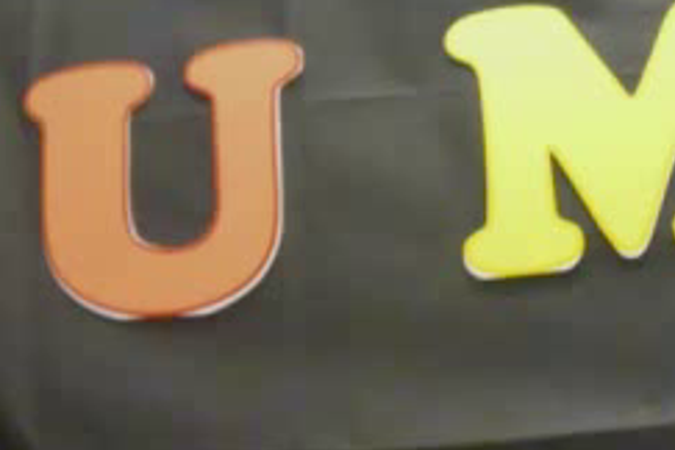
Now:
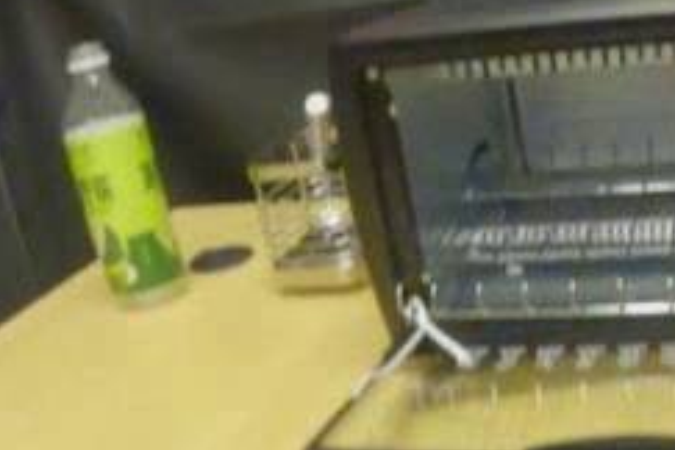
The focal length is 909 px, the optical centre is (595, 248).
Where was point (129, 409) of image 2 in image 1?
out of view
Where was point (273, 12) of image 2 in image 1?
out of view
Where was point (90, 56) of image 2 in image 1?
out of view
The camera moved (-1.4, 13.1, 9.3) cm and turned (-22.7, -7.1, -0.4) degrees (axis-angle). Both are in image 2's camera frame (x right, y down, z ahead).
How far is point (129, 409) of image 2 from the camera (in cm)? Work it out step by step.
Match in image 1: out of view, so can't triangulate
Estimated depth ≈ 46.1 cm
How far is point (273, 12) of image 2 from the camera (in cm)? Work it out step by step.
Match in image 1: out of view, so can't triangulate
Estimated depth ≈ 78.5 cm
